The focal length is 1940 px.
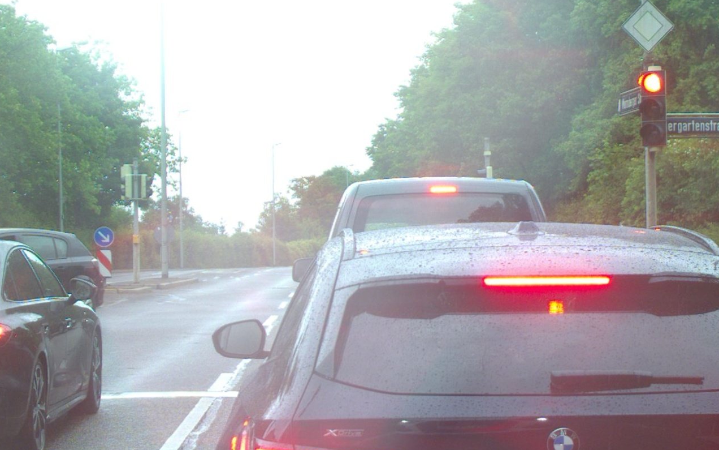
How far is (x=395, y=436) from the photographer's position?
4823 mm

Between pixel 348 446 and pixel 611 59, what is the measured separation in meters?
64.7

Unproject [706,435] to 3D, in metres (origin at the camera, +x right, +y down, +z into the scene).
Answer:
(0.86, 0.52, 4.78)

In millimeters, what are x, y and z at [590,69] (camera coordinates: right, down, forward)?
(7914, -5270, 66183)

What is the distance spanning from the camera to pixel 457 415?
4.86 metres

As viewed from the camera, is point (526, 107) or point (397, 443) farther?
point (526, 107)

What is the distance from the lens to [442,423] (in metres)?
4.85

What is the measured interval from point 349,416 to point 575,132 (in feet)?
203

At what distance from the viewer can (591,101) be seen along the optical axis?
67598mm

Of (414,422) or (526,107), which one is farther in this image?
(526,107)

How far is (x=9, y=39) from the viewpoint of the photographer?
80.4 m

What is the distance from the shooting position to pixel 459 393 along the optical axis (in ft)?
16.0

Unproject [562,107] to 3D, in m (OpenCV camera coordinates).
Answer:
(6.85, -3.93, 65.17)

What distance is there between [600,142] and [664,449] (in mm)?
54311

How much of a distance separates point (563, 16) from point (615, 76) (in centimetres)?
440

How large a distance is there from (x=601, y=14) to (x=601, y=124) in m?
4.59

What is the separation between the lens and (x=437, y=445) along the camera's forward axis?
4821 mm

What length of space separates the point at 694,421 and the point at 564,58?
61.4 metres

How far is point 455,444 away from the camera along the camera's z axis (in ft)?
15.8

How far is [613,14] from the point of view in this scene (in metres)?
62.6
